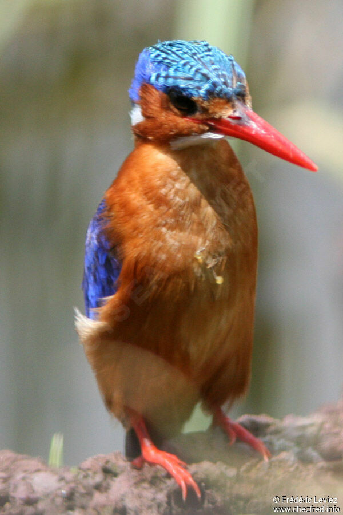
**Question:** How wide do my fingers need to spread to hold the malachite kingfisher at (179, 253)?
**Answer:** 35 mm

**Question:** In this picture, how far from the camera is the malachite kingfisher at (179, 253)?
**Answer:** 179 mm

